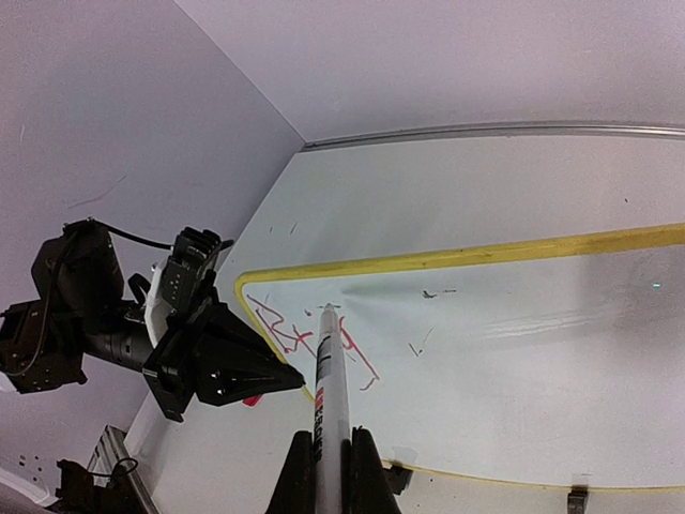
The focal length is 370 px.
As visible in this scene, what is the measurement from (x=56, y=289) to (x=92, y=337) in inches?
2.20

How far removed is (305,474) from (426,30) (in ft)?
1.641

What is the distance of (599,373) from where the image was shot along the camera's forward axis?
0.427 feet

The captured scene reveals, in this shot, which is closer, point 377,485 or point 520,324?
point 377,485

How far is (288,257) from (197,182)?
0.815ft

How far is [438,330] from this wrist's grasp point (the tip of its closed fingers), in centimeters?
8.5

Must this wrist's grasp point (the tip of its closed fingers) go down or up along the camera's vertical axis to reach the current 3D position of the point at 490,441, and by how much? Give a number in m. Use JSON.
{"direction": "down", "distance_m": 0.065}

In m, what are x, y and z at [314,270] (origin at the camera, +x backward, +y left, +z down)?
(-0.182, 0.010, 0.006)

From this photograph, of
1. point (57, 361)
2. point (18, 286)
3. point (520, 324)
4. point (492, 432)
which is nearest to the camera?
point (520, 324)

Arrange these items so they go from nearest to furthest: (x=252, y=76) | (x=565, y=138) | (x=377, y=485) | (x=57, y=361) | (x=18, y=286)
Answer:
1. (x=377, y=485)
2. (x=57, y=361)
3. (x=565, y=138)
4. (x=18, y=286)
5. (x=252, y=76)

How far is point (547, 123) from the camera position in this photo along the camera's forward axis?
0.427 m

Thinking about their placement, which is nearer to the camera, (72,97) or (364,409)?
(364,409)

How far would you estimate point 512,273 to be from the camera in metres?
0.127

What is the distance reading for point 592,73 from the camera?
0.328 meters

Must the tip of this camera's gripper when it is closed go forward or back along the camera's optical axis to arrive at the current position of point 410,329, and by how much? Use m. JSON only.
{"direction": "forward", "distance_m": 0.078}

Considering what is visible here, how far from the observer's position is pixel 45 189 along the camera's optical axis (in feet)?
1.537

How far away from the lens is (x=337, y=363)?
125mm

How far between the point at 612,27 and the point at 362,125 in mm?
472

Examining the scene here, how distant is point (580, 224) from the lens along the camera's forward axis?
0.320m

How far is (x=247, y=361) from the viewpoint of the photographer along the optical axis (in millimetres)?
250

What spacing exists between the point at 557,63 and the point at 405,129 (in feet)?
0.986

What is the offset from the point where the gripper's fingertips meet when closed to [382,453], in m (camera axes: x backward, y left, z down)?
(-0.188, -0.038, 0.115)

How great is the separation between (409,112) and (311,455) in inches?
22.99

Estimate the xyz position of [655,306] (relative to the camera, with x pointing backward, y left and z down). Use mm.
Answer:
(-101, -119, 18)

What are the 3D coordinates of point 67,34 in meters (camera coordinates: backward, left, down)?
(-0.431, 0.452, -0.377)

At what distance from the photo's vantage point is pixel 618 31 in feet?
0.861

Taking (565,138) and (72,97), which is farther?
(72,97)
